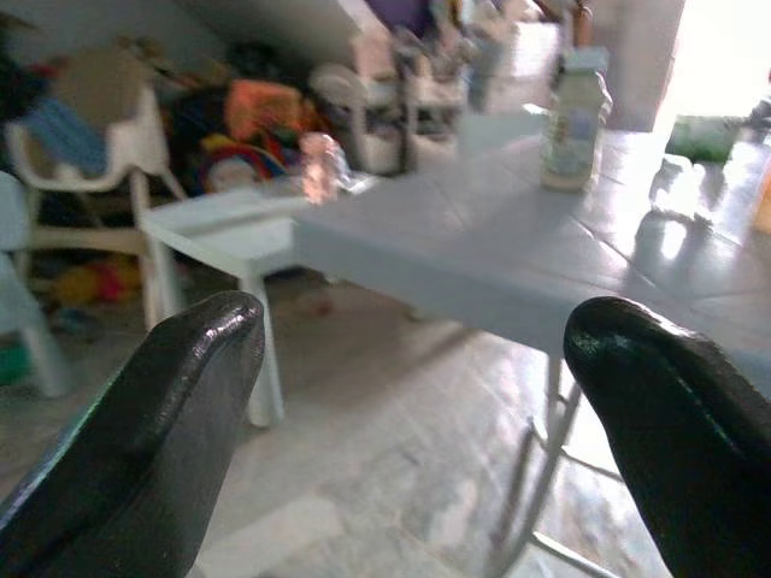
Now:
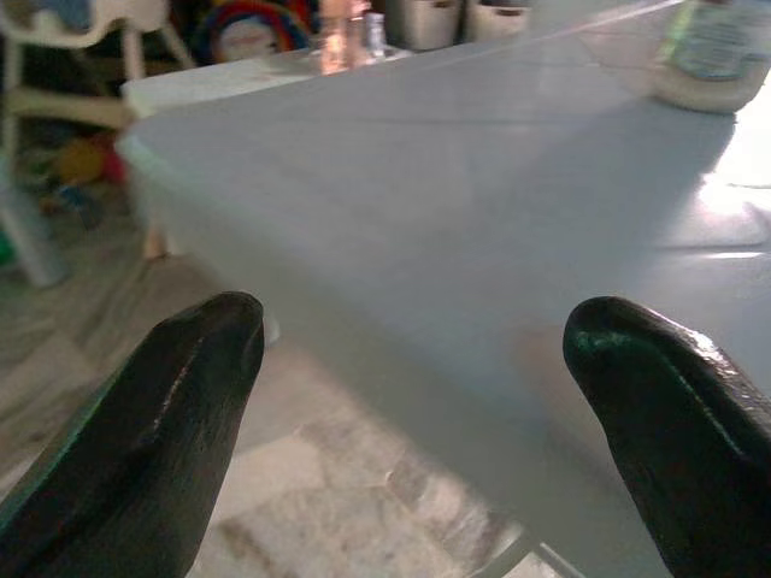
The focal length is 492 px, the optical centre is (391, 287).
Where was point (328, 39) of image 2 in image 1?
[306, 168]
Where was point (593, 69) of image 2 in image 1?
[508, 174]
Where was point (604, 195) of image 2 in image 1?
[521, 227]
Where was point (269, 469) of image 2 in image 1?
[292, 525]
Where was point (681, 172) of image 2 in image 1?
[556, 216]
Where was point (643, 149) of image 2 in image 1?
[538, 209]
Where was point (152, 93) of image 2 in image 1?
[167, 219]
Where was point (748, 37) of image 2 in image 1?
[578, 154]
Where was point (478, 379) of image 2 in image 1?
[483, 279]
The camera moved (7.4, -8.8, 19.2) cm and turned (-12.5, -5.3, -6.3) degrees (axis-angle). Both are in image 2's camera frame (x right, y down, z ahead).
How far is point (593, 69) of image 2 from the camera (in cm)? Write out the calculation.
Match in image 1: (508, 174)
Lens distortion: small
With the camera's turn undone = (508, 174) rotated by (12.5, 5.3, 6.3) degrees = (588, 66)
Disparity in x = 588 − 593 = -5 px, too small to triangulate
Depth ≈ 33.4 cm
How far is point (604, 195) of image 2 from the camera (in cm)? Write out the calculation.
Match in image 1: (521, 227)
Lens distortion: small
With the camera's turn undone = (521, 227) rotated by (12.5, 5.3, 6.3) degrees = (592, 129)
Disparity in y = 129 − 195 = -66 px
Pixels from centre = 129 − 287 = -158 px
Depth = (focal length × move down − pixels from centre × move ahead) / disparity = (492 × (-8.8) − (-158) × 19.2) / (-66) = (-4329.6 − (-3033.6)) / (-66) = -1296 / (-66) = 19.6 cm
